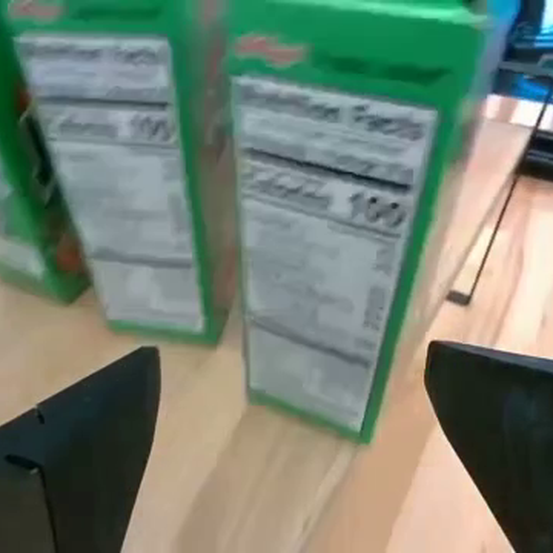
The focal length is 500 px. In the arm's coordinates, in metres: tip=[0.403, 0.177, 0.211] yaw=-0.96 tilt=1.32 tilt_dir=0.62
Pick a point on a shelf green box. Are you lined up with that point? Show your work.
Shelf green box: at (361, 74)
Going straight down, the gripper lands at: (287, 502)
Offset right in the image ~ 0.010 m
Offset up in the image ~ 0.005 m
Image right, in the arm's axes = (cos(yaw), sin(yaw)) = (cos(-0.96), sin(-0.96)) = (0.574, -0.819)
Image up, in the arm's axes = (-sin(yaw), cos(yaw)) = (0.819, 0.574)
Move = offset right * image right + offset up * image up = 0.010 * (0.574, -0.819) + 0.005 * (0.819, 0.574) = (0.010, -0.005) m
Goal = tip + move = (0.403, 0.177) + (0.010, -0.005) = (0.413, 0.172) m
Distance to move = sqrt(0.010**2 + (-0.005)**2) = 0.011 m
Lined up (within 0.02 m)? 0.011 < 0.02, so yes
